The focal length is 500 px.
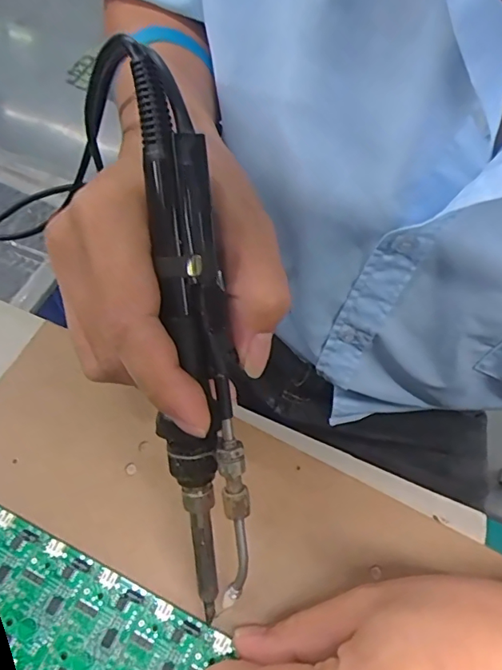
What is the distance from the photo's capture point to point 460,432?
1.608 ft

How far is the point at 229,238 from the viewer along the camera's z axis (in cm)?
18.9

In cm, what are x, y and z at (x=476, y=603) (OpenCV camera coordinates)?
(7.7, 9.1, 17.0)

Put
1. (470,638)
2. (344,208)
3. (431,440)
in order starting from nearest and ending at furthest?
(470,638), (344,208), (431,440)

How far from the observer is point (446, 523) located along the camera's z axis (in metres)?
0.253

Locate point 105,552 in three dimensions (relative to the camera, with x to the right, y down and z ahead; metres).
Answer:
(-0.069, 0.102, 0.236)

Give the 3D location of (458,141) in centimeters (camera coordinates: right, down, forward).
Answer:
(9.8, -9.1, 23.6)

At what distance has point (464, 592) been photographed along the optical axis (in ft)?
0.574

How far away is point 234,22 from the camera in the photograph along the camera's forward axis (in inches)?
10.19

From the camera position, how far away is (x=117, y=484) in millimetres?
250

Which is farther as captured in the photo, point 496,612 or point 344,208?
point 344,208

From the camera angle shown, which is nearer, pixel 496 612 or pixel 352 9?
pixel 496 612

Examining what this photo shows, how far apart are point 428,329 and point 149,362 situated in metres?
0.227

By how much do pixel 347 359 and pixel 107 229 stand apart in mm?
252

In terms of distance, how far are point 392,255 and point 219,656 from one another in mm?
230

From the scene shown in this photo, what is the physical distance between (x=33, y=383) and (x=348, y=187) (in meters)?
0.202

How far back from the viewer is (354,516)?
0.820 ft

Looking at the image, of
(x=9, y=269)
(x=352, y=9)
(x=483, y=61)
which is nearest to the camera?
(x=483, y=61)

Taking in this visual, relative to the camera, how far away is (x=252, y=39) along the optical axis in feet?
0.846

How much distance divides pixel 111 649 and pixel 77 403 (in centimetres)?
11.4

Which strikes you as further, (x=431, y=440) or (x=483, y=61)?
(x=431, y=440)

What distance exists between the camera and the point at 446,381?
0.360 meters

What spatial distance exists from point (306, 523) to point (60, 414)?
13.8 centimetres
